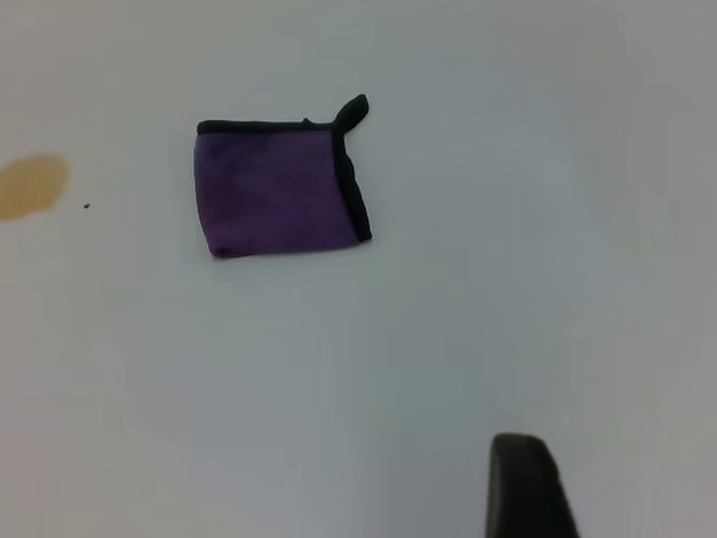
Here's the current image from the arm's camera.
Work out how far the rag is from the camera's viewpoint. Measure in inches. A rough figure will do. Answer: 23 inches
